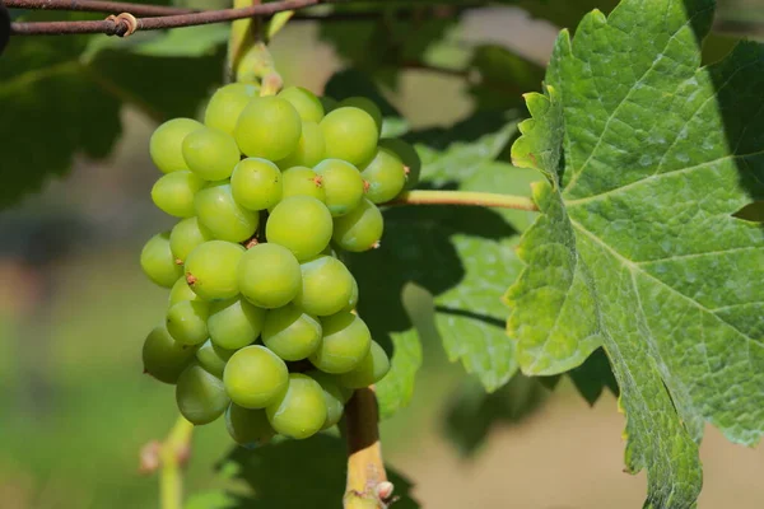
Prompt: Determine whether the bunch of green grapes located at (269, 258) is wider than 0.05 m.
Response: yep

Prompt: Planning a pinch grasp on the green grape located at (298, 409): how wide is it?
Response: 1.7 cm

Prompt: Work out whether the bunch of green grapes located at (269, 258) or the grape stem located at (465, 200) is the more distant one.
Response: the grape stem

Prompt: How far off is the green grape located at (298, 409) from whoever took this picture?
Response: 36.8 cm

